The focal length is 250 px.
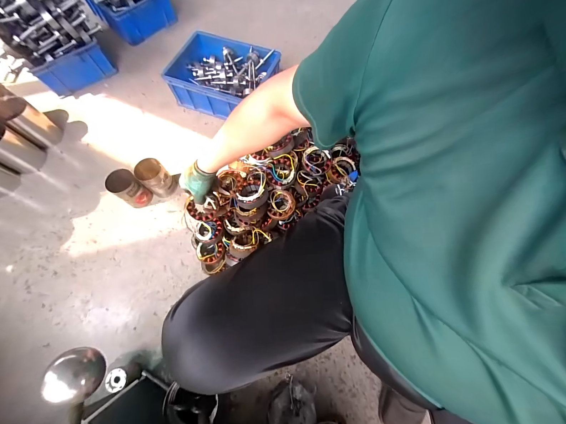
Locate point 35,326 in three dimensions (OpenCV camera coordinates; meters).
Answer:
(-0.766, 0.356, 0.769)

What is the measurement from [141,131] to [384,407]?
132.4cm

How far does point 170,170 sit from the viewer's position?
41.13 inches

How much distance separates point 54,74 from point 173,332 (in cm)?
134.5

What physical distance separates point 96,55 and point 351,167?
1.229 meters

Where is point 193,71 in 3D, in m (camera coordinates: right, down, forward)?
(-0.369, -0.580, 1.024)

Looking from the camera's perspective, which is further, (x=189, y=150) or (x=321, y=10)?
(x=321, y=10)

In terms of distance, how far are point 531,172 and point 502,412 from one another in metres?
0.242

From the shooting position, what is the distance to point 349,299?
0.381 metres

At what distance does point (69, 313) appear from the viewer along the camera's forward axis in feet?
2.515

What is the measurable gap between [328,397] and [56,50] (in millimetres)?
1623

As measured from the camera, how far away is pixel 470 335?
0.210m

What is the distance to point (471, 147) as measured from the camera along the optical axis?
173 mm

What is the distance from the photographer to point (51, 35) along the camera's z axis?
97.8cm

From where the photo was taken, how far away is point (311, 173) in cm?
73.7

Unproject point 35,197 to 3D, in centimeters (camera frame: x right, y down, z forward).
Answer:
(-100.1, -5.8, 100.3)

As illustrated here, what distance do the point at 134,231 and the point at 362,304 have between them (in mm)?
837

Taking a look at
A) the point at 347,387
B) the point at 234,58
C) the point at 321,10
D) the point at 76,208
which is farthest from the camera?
the point at 321,10

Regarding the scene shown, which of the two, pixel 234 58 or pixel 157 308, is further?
pixel 234 58

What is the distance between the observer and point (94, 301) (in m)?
0.798

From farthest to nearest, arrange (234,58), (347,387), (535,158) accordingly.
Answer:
(234,58)
(347,387)
(535,158)

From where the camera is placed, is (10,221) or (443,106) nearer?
(443,106)

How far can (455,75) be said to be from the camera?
0.160 m
